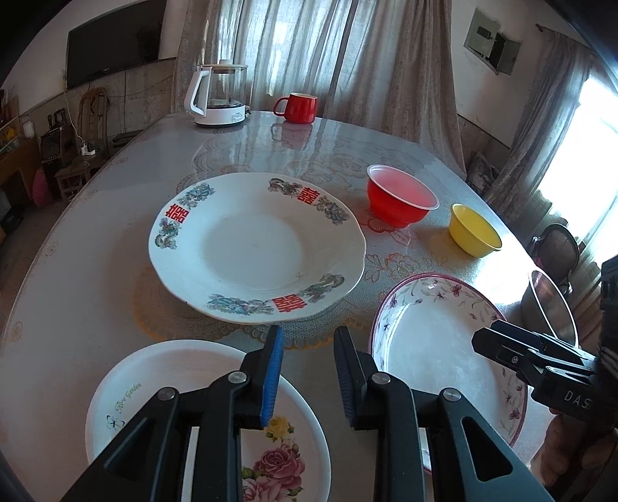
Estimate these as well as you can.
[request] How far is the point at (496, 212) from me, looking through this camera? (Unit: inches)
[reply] 71.6 in
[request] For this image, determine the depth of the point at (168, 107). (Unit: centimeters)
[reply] 128.6 cm
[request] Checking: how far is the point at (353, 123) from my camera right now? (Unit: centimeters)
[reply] 156.9 cm
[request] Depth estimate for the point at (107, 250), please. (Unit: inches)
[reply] 7.6 in
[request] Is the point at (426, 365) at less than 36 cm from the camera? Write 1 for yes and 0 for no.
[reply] 1
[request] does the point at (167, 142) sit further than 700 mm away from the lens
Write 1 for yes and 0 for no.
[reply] 0
